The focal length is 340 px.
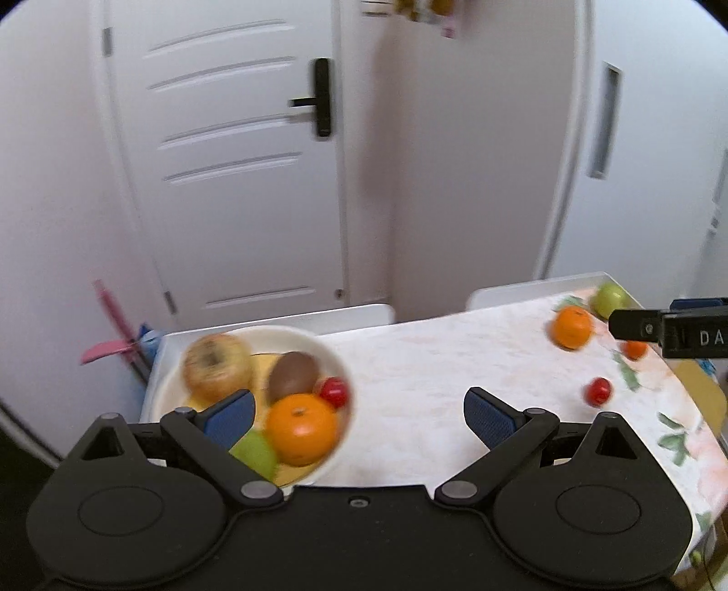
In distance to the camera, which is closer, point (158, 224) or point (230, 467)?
point (230, 467)

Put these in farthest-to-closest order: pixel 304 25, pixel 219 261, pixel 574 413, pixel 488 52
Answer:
pixel 219 261, pixel 304 25, pixel 488 52, pixel 574 413

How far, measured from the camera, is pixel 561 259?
51.6 centimetres

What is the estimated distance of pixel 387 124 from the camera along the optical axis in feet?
3.40

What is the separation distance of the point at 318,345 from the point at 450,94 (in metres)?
0.66

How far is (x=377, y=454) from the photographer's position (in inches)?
11.28

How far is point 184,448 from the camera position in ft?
0.24

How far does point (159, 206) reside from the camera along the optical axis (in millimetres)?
1022

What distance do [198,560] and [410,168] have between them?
1106mm

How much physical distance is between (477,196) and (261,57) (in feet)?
2.62

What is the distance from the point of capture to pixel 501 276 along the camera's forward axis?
634 mm

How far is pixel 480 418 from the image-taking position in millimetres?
120

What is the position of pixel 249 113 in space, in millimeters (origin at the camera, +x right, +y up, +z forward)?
(-361, 650, 917)

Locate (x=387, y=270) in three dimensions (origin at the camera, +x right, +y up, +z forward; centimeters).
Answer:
(11.5, 18.9, 144.5)

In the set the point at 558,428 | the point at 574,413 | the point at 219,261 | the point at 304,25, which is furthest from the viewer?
the point at 219,261

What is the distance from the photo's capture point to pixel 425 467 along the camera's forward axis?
0.902ft

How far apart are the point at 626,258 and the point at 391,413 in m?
0.64

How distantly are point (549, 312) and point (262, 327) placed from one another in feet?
1.26

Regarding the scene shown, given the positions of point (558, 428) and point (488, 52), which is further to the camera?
point (488, 52)

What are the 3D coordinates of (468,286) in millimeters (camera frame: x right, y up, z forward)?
(257, 69, 782)

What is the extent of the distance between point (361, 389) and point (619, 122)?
0.57 meters

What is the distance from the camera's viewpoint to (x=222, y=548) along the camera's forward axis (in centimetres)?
4.3
